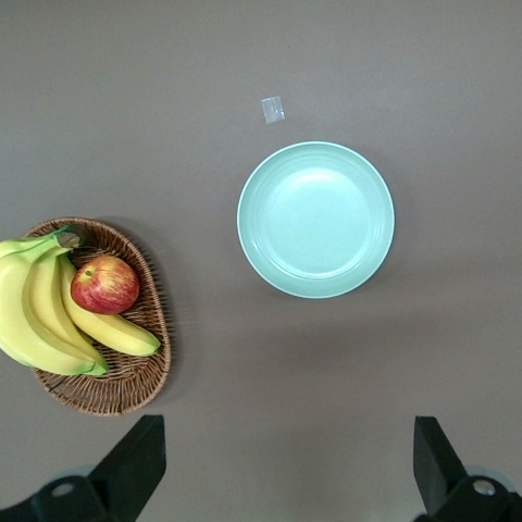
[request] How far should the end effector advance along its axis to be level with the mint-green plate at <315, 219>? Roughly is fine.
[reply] 39 centimetres.
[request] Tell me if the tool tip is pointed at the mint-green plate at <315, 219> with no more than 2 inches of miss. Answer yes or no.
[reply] No.
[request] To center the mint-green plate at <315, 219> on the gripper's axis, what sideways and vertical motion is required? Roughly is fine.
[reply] 1 centimetre to the right, 9 centimetres up.
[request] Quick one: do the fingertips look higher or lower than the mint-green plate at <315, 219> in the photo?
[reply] In the photo, the fingertips appear lower than the mint-green plate at <315, 219>.
